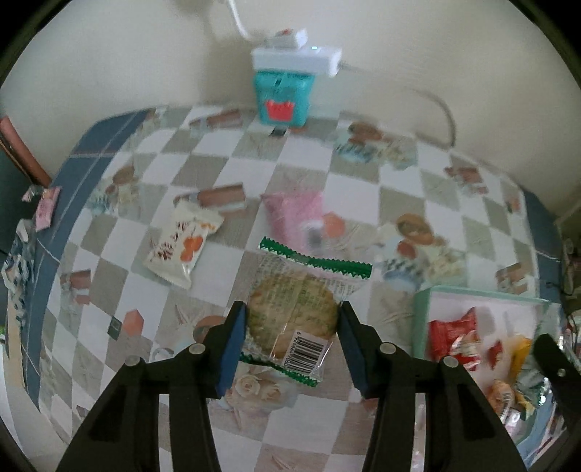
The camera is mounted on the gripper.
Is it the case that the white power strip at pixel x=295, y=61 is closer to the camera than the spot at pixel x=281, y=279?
No.
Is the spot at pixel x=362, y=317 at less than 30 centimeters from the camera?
Yes.
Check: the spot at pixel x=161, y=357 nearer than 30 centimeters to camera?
Yes.
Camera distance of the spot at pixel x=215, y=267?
About 21.7 centimeters.
